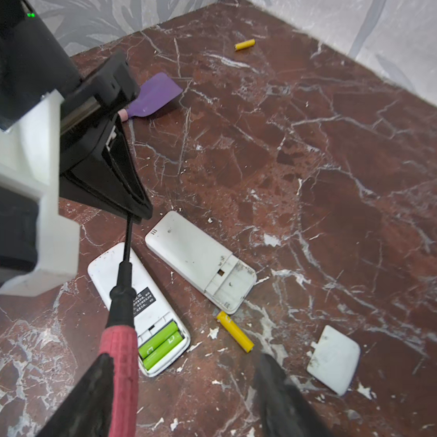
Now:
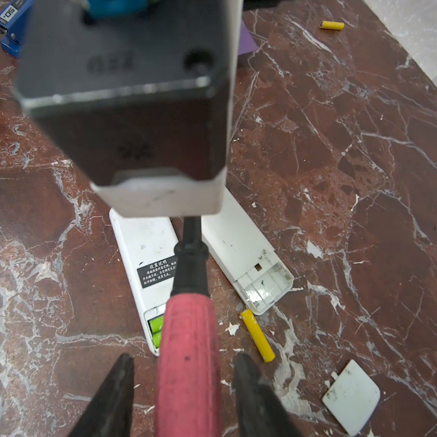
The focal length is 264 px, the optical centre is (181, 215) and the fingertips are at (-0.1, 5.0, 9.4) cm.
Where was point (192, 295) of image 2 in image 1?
[113, 329]
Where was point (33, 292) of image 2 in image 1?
[41, 357]
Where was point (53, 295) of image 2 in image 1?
[58, 354]
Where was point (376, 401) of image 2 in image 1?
[357, 356]
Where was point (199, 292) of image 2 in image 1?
[120, 323]
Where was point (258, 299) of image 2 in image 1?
[228, 300]
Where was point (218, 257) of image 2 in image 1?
[186, 276]
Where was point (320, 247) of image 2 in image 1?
[276, 236]
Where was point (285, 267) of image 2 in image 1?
[245, 264]
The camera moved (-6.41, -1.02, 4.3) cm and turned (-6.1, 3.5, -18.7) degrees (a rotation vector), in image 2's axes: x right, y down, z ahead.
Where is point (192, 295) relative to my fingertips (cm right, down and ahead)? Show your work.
In image 1: (113, 329)
Lens distortion: small
Without the rotation = (113, 329) rotated by (6.1, -3.5, 18.7) degrees = (70, 270)
Parallax in x = 70 - 192 = -122 px
Pixels from centre = 70 - 181 = -111 px
Depth = (focal length * move right - pixels from centre * move ahead) / parallax = (264 * (-6.41) - (-111) * 4.3) / (-122) = (-1692.24 - (-477.3)) / (-122) = -1214.94 / (-122) = 10.0 cm
Right of the camera ~ 0.4 cm
Down from the camera ~ 2.8 cm
Offset = (right, down, depth) - fingertips = (0.4, 2.8, 10.0) - (-0.1, 5.0, 9.4) = (0.5, -2.2, 0.6) cm
Between the fingers? maybe
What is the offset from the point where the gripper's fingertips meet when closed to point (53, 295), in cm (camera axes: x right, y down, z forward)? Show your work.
In image 1: (58, 354)
Lens distortion: small
Without the rotation = (58, 354) rotated by (6.1, -3.5, 18.7) degrees = (10, 276)
Parallax in x = 10 - 53 = -43 px
Pixels from centre = 10 - 181 = -171 px
Depth = (focal length * move right - pixels from centre * move ahead) / parallax = (264 * (-6.41) - (-171) * 4.3) / (-43) = (-1692.24 - (-735.3)) / (-43) = -956.94 / (-43) = 22.3 cm
Right of the camera ~ -10.7 cm
Down from the camera ~ 6.4 cm
Offset = (right, down, depth) - fingertips = (-10.7, 6.4, 22.3) - (-0.1, 5.0, 9.4) = (-10.6, 1.4, 12.9) cm
Between the fingers? no
